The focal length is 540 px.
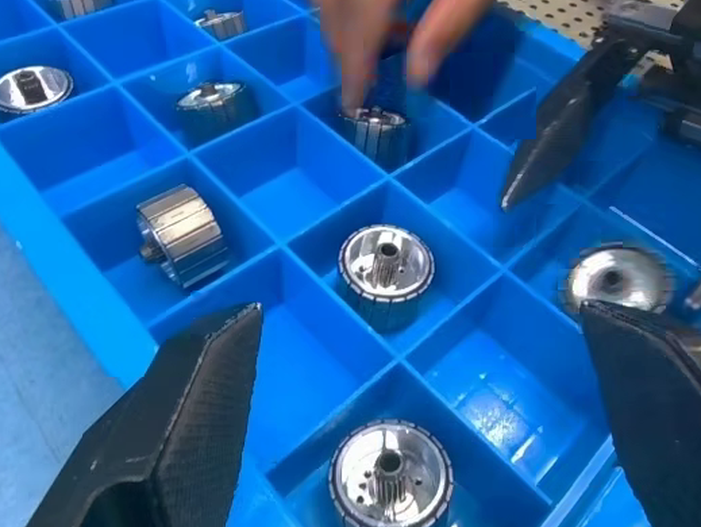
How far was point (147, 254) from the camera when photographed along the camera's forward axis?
0.643 ft

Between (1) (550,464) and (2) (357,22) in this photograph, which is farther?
(2) (357,22)

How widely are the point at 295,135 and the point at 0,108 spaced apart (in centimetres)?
12.4

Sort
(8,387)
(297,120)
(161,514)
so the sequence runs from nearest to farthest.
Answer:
(161,514) → (8,387) → (297,120)

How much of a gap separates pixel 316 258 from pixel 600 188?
0.12 m

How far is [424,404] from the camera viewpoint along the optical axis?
0.527 ft

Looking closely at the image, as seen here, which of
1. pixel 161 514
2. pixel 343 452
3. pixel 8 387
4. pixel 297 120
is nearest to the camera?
pixel 161 514

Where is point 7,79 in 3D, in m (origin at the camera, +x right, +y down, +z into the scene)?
(-0.148, -0.080, 0.231)

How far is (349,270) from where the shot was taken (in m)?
0.19

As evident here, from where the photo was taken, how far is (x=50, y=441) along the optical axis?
0.580ft

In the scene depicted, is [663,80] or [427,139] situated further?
[427,139]

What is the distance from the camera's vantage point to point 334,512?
6.32 inches

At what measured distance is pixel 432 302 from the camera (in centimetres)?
20.9

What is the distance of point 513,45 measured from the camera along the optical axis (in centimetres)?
24.9

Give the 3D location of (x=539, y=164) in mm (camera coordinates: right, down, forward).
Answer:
(68, -36, 190)

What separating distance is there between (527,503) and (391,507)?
3.7cm

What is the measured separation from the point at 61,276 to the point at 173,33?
16.8cm

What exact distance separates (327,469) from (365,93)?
0.16 meters

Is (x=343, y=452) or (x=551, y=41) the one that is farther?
(x=551, y=41)

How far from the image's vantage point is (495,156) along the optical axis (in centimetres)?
22.2

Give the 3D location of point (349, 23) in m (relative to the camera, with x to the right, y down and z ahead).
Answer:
(-0.001, -0.100, 0.221)

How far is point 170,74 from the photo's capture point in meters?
0.24

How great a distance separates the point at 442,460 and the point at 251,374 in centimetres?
8.1
